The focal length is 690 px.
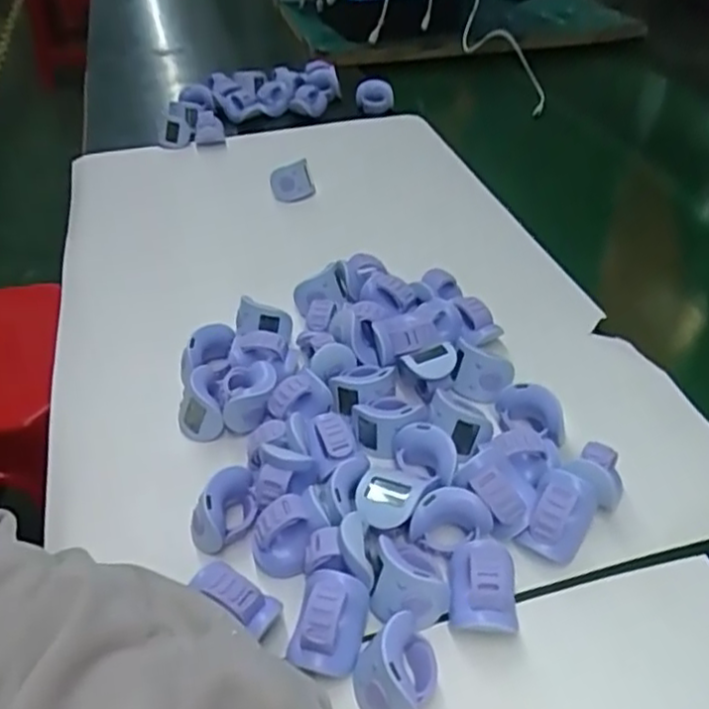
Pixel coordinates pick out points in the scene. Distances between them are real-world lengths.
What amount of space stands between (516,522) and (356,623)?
9.0cm

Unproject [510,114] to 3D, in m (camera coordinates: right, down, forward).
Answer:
(0.256, -0.394, 1.136)

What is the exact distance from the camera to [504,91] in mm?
1076

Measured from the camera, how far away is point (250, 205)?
0.848 meters

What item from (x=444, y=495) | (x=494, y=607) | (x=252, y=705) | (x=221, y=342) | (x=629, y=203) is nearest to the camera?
(x=252, y=705)

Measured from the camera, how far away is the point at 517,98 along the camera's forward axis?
3.629ft

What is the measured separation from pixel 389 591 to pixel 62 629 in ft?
0.449

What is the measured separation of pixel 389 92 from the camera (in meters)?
0.739

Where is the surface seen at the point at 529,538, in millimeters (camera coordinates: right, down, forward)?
(84, 89, 333)

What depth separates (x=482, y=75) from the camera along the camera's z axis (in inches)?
39.84

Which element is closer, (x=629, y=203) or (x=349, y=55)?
(x=349, y=55)

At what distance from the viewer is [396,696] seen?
27.2 centimetres

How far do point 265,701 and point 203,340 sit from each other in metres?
0.257

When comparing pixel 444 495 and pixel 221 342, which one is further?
pixel 221 342

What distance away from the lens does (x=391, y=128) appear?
76.8 centimetres

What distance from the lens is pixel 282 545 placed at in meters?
0.335

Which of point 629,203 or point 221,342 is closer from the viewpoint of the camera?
point 221,342

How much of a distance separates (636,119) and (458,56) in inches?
39.10

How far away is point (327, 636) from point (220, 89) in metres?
0.643

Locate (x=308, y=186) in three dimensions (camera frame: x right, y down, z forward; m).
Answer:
(-0.040, -0.146, 0.601)

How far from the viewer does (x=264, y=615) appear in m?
0.302

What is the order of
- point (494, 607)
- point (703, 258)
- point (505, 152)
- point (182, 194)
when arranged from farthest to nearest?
point (703, 258)
point (505, 152)
point (182, 194)
point (494, 607)

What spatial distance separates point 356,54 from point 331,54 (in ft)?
0.108
